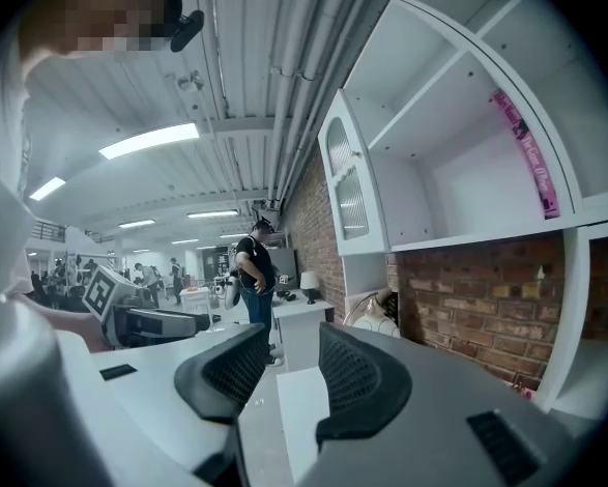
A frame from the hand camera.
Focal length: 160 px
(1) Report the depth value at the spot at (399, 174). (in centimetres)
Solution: 46.7 cm.
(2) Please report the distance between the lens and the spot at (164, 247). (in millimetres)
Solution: 3160 mm.
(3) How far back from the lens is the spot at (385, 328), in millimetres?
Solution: 327 mm.
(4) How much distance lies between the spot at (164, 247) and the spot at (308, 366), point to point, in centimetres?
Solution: 422.1 cm.
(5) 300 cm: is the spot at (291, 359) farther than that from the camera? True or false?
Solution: False.
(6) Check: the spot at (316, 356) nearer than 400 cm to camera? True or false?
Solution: True.
